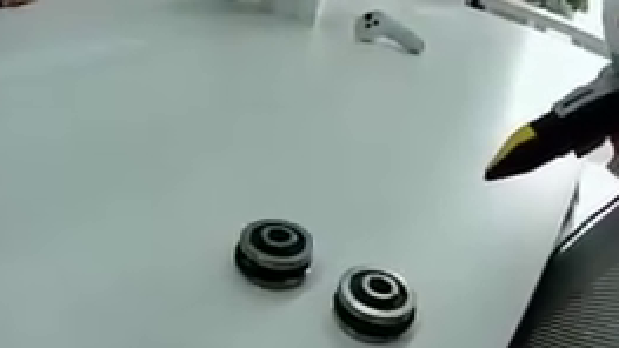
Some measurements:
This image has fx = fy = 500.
From this photo, how wide is the small metal wheel at pixel (375, 299), in mm? A rough figure will do. Number only. 43
Work out how far the small metal wheel at pixel (375, 299) is from the camera's viewpoint. In mm, please. A rough figure will do. Number only. 251
